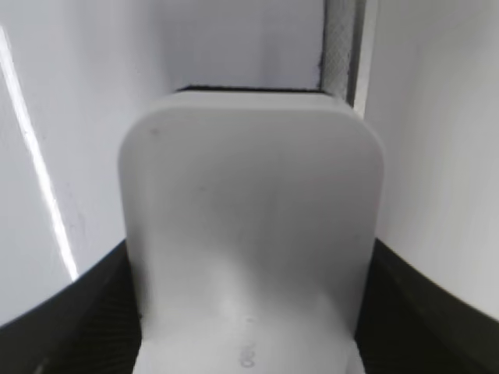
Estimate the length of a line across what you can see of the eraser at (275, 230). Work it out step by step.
Actual size ≈ 6.0 cm
Opposite edges: (126, 230), (374, 230)
Size in the image = 374 - 126 = 248 px
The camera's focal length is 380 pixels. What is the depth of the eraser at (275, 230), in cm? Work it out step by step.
Depth = focal length × actual size / size in the image = 380 × 6.0 / 248 = 9.2 cm
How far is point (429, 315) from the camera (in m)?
0.073
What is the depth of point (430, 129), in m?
0.168
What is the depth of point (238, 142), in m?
0.084
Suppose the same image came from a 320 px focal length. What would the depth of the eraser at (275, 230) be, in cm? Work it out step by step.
Depth = focal length × actual size / size in the image = 320 × 6.0 / 248 = 7.7 cm
